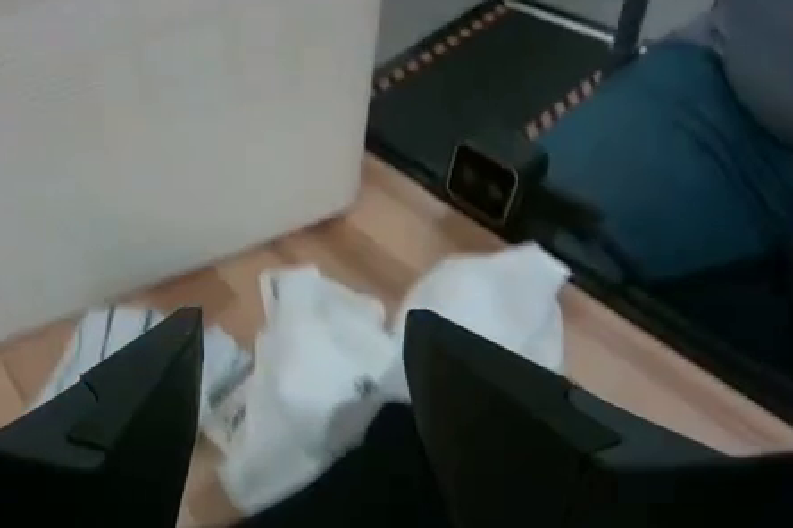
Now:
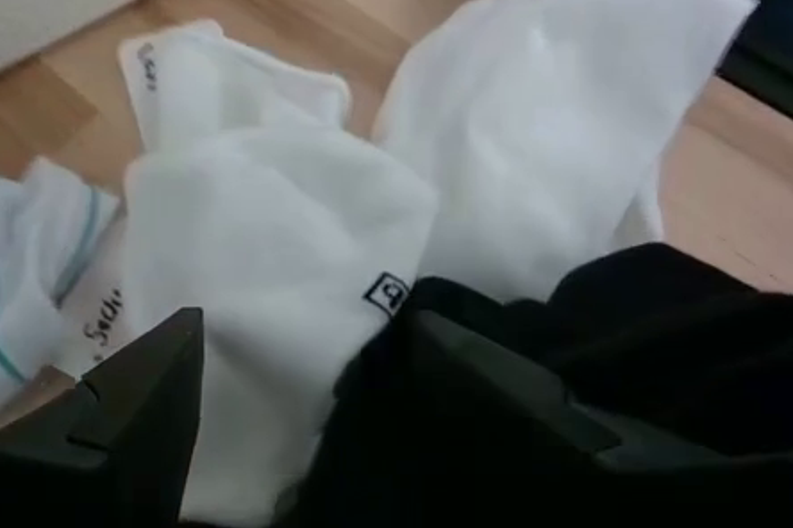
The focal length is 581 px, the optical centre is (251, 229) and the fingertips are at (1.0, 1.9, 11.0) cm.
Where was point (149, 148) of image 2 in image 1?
[270, 329]
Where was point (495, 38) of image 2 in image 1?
[452, 282]
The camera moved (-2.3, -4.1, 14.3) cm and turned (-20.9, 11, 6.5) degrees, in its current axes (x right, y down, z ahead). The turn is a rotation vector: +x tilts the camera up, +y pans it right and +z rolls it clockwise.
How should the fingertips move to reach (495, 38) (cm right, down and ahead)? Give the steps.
Match in image 1: (452, 282)
Lens distortion: small
With the camera's turn undone = (452, 282) rotated by (20.9, -11, -6.5) degrees = (331, 51)
Disparity in x = 331 - 495 = -164 px
Pixels from centre = 331 - 251 = 80 px
Depth = (focal length * move right - pixels from centre * move ahead) / disparity = (581 * (-2.3) - 80 * 14.3) / (-164) = (-1336.3 - 1144) / (-164) = -2480.3 / (-164) = 15.1 cm
Right of the camera = (x - centre x) * depth / focal length = (495 - 251) * 15.1 / 581 = 6.3 cm
Down from the camera = (y - centre y) * depth / focal length = (38 - 229) * 15.1 / 581 = -5.0 cm
From the fingertips = (right, down, depth) - fingertips = (6.3, -5.0, 15.1) - (1.0, 1.9, 11.0) = (5.3, -6.9, 4.1) cm
If I closed now, would that point be between the fingertips? no
